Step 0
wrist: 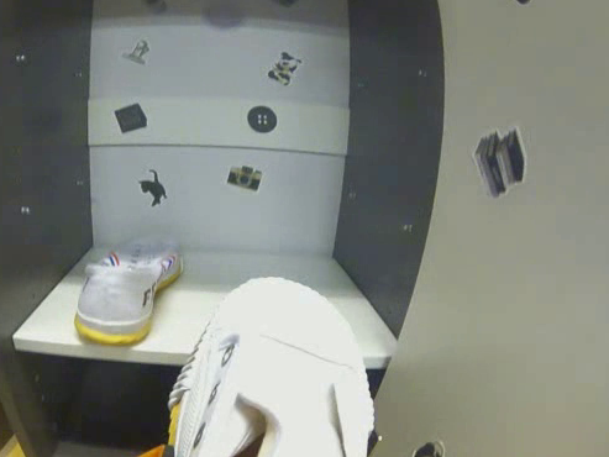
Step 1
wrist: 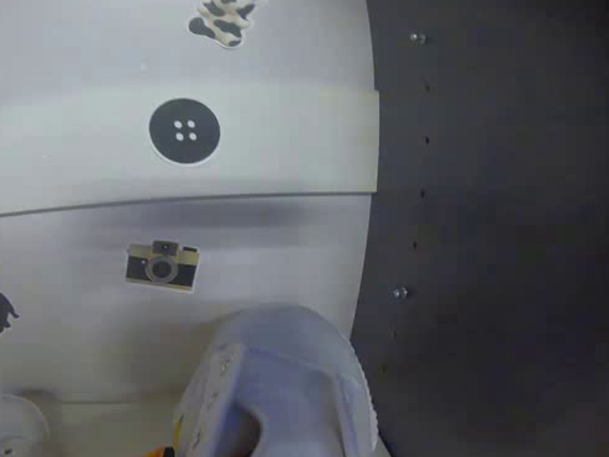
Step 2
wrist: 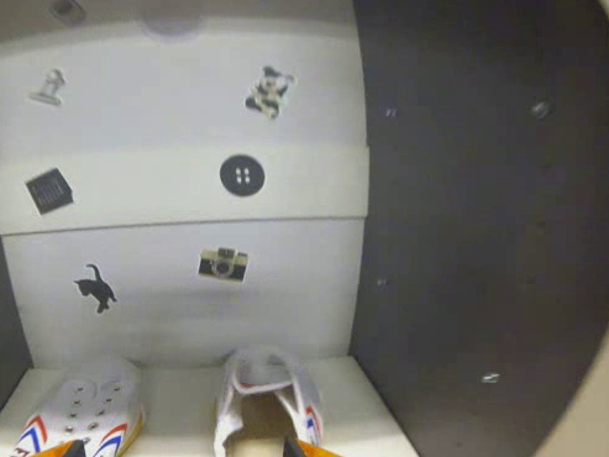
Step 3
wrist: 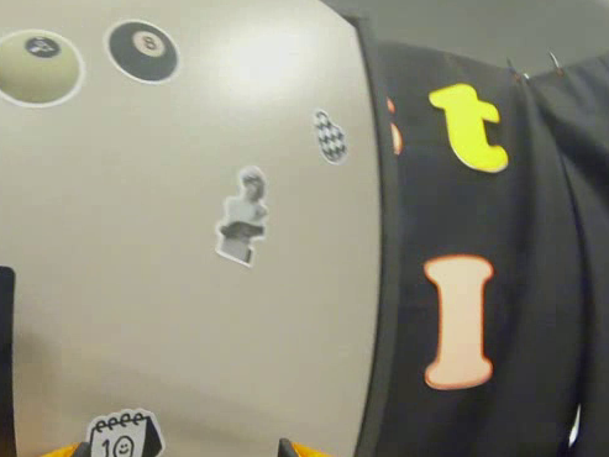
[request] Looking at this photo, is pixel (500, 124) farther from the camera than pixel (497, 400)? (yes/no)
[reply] yes
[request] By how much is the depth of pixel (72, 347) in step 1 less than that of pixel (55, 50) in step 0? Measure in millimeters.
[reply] 106 mm
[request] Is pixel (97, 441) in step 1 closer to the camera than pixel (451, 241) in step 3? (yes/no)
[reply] yes
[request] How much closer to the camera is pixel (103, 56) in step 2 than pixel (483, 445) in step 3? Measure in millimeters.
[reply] 381 mm
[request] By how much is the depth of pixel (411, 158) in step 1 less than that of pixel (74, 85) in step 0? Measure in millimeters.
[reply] 195 mm
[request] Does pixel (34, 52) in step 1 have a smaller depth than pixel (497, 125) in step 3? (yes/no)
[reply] yes
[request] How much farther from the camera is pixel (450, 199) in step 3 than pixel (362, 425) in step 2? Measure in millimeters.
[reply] 492 mm
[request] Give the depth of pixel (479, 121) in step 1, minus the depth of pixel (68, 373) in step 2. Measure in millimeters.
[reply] -133 mm
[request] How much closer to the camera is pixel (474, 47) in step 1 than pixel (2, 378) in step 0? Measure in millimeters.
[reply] 96 mm
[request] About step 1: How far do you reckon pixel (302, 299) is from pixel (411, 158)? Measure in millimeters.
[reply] 125 mm
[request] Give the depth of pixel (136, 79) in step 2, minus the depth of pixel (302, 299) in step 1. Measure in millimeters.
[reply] 41 mm
